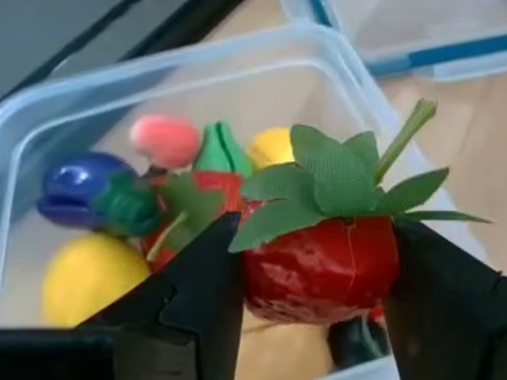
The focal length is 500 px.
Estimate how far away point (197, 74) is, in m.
0.241
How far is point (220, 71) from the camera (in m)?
0.243
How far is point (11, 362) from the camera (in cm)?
3.5
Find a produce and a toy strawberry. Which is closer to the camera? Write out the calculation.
Produce: pixel (99, 266), depth ≈ 18.9 cm
Toy strawberry: pixel (314, 240), depth ≈ 8.5 cm
Depths: 8.5 < 18.9
Closer: toy strawberry
